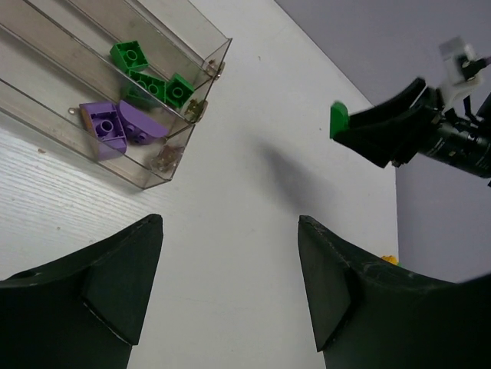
Question: From the camera, how far is the small green plastic brick @ (340, 117)?
Answer: About 0.431 meters.

Question: Forward gap along the approach axis between gripper tips and the small purple plastic lego brick @ (100, 115)?
Answer: About 0.188 meters.

Question: distance left right from fingers to the small purple plastic lego brick @ (100, 115)?
Answer: Left 0.150 meters.

